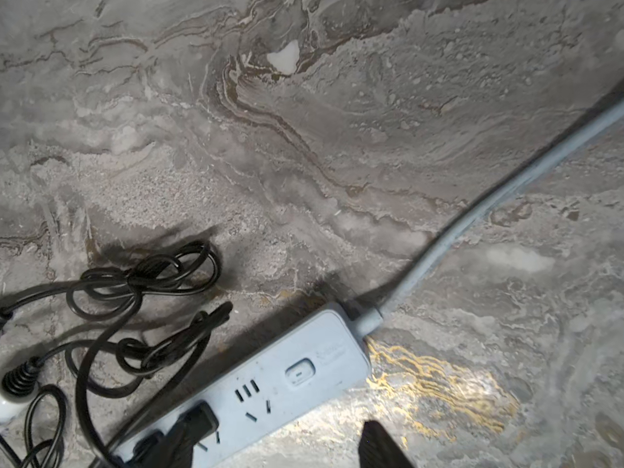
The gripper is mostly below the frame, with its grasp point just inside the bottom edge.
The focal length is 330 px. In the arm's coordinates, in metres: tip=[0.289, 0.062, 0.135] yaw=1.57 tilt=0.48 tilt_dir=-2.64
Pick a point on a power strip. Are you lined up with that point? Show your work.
Power strip: pixel (314, 361)
Spot straight below the gripper: (322, 340)
Error right in the image ~ -0.004 m
Error up in the image ~ -0.013 m
Image right, in the arm's axes = (cos(yaw), sin(yaw)) = (cos(1.57), sin(1.57)) = (0.001, 1.000)
Image up, in the arm's axes = (-sin(yaw), cos(yaw)) = (-1.000, 0.001)
Move = error right * image right + error up * image up = -0.004 * (0.001, 1.000) + (-0.013) * (-1.000, 0.001) = (0.013, -0.004) m
Goal = tip + move = (0.289, 0.062) + (0.013, -0.004) = (0.302, 0.058) m
Length of the move = sqrt(0.013**2 + (-0.004)**2) = 0.014 m
Lined up (within 0.02 m)? 0.014 < 0.02, so yes
